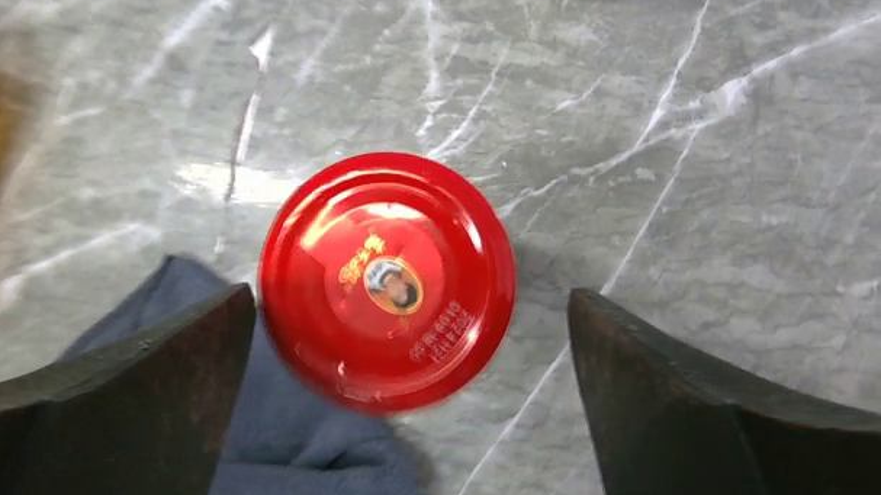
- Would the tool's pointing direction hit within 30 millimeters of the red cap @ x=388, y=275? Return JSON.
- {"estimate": true}
